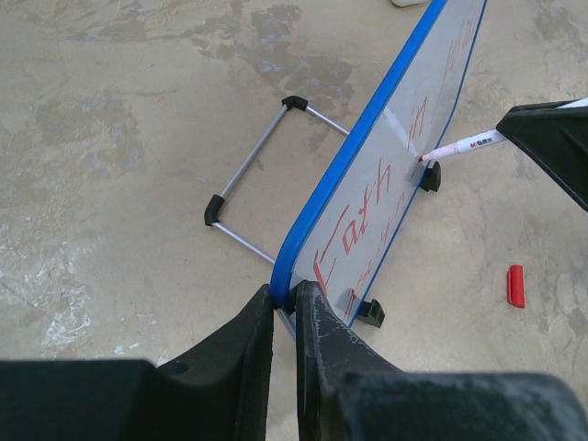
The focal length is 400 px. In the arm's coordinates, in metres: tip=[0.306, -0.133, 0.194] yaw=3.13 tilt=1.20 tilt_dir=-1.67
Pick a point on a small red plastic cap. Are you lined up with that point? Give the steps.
Small red plastic cap: at (516, 299)
Where the gripper would land if lowered straight down: (245, 330)
Error right in the picture ~ 0.259 m
Error up in the picture ~ 0.035 m
Picture right, in the arm's axes = (cos(yaw), sin(yaw)) = (cos(3.13), sin(3.13)) = (-1.000, 0.012)
Picture up, in the arm's axes = (-sin(yaw), cos(yaw)) = (-0.012, -1.000)
Move = error right * picture right + error up * picture up = 0.259 * (-1.000, 0.012) + 0.035 * (-0.012, -1.000) = (-0.259, -0.032) m
New position = tip + move = (0.306, -0.133) + (-0.259, -0.032) = (0.047, -0.165) m
Distance to move = sqrt((-0.259)**2 + (-0.032)**2) = 0.261 m
Lined up (within 0.02 m)? 0.261 >= 0.02, so no
